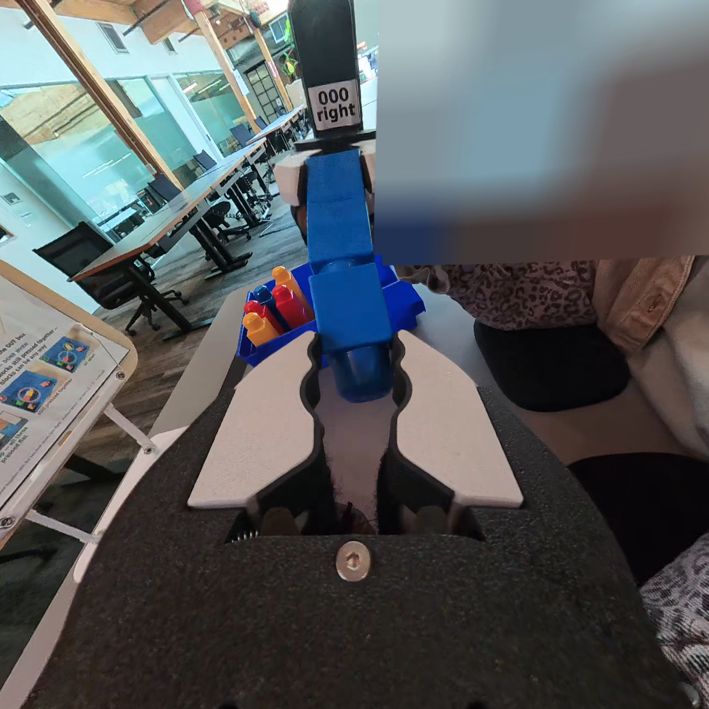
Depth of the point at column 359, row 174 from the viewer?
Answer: around 0.159m
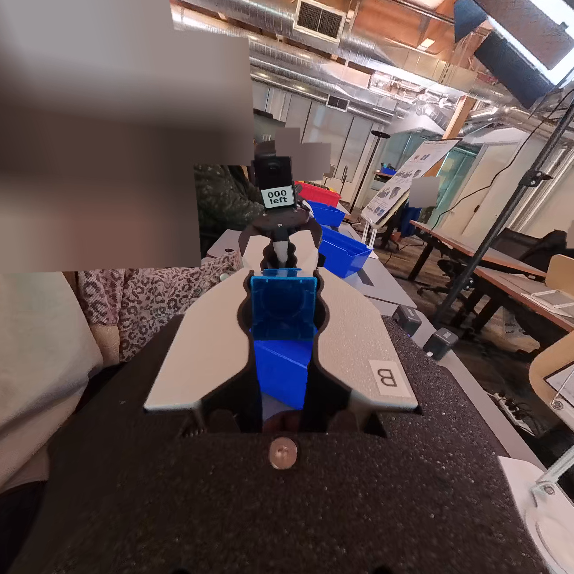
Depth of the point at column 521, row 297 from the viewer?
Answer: around 1.526m
